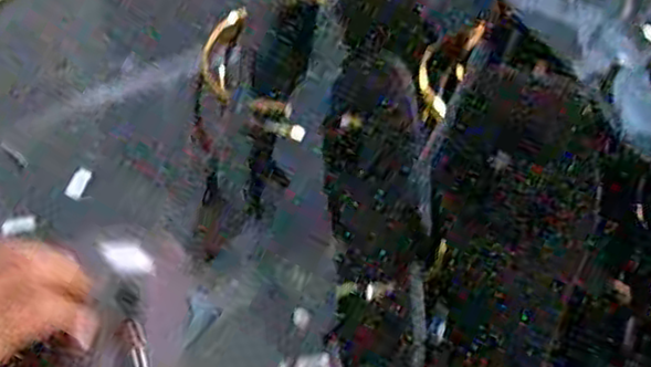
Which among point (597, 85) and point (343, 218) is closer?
point (597, 85)

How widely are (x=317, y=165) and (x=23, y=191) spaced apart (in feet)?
0.764

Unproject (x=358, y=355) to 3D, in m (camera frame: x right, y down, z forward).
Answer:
(0.023, 0.125, 0.582)

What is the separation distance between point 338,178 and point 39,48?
0.949 feet

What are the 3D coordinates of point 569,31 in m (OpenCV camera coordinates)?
(0.165, -0.104, 0.552)

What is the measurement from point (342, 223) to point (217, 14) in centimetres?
21.9

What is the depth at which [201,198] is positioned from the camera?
0.617 m

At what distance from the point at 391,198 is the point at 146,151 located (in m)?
0.199

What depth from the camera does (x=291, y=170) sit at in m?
0.619

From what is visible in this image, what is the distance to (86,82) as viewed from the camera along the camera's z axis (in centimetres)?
65.6

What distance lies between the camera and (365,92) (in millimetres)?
623

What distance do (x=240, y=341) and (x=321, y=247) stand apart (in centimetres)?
9.3

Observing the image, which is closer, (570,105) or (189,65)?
(570,105)

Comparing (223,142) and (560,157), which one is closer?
(560,157)

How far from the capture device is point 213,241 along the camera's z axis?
0.609 meters

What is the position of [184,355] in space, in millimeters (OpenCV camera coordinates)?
(-105, 127, 578)

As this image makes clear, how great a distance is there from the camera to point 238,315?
23.29 inches

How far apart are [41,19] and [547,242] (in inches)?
18.26

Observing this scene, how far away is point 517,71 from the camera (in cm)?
56.8

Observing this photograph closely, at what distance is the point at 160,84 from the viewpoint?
65.2 cm

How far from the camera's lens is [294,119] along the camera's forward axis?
62.7 cm
